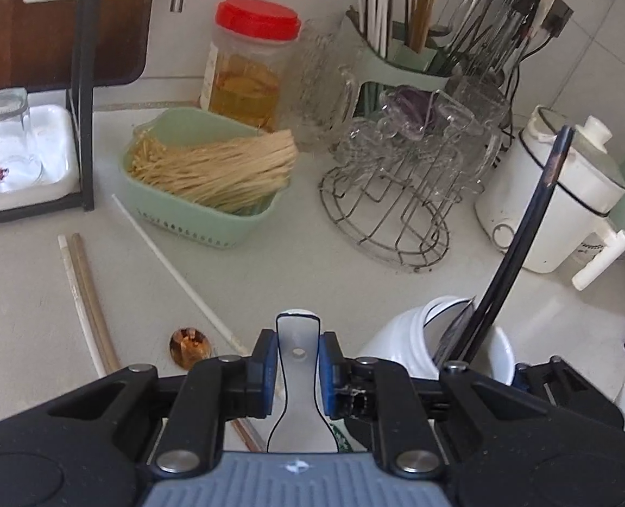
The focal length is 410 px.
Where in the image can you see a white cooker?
(561, 199)

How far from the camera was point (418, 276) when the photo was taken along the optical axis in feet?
1.428

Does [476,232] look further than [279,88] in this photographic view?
Yes

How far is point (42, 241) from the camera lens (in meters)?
0.296

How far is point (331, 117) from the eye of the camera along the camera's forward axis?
47.2 cm

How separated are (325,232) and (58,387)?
0.298m

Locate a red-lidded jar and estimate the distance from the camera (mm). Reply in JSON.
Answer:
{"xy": [252, 63], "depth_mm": 395}

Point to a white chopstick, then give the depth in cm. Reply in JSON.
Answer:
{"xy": [174, 274], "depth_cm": 32.7}

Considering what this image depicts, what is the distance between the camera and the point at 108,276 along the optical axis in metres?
0.303

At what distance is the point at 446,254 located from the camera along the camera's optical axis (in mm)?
481

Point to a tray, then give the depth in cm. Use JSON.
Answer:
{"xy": [49, 122], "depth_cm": 36.9}

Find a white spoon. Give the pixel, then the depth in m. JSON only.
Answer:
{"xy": [298, 350], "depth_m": 0.134}

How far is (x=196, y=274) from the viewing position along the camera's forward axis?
1.105ft

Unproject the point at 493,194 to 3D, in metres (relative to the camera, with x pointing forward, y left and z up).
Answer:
(0.531, -0.255, 0.082)

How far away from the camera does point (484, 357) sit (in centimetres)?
22.9

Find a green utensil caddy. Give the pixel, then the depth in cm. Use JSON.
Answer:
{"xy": [403, 58], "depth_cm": 50.5}

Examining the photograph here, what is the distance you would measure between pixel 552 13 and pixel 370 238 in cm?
73.3

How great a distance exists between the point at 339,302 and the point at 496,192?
0.307m

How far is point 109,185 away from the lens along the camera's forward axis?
366 millimetres

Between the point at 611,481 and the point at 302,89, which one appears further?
the point at 302,89

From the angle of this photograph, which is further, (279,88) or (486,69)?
(486,69)

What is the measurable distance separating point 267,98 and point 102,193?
20.7cm

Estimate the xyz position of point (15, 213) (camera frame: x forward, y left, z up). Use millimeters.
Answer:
(290, 263, 35)
